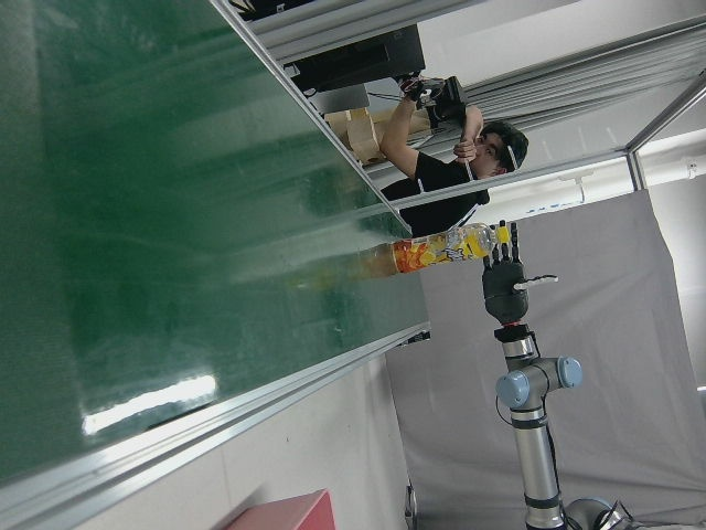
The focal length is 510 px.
Which is at a greater distance from the camera, the surface at (464,343) or the surface at (66,374)?
Options: the surface at (464,343) | the surface at (66,374)
Answer:
the surface at (464,343)
What's the distance to the surface at (363,411) from the camera position?
Options: 30.6 inches | 51.4 inches | 10.8 inches | 18.2 inches
Answer:
51.4 inches
closest to cam between the surface at (569,483) and the surface at (207,506)?
Options: the surface at (569,483) | the surface at (207,506)
Answer:
the surface at (207,506)
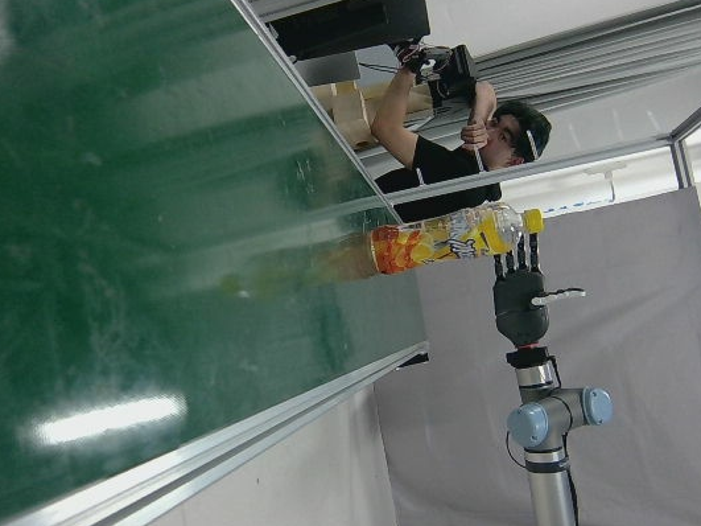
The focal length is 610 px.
Which is at a greater distance from the camera, the surface at (368,366) or the surface at (268,362)?
Options: the surface at (368,366) | the surface at (268,362)
Answer:
the surface at (368,366)
What's the distance to the surface at (581,227) from the camera position?
Options: 115.9 inches | 37.1 inches | 204.7 inches | 65.6 inches
Answer:
65.6 inches
closest to cam between the surface at (198,279) and the surface at (365,489)?
Options: the surface at (365,489) | the surface at (198,279)
Answer:
the surface at (198,279)
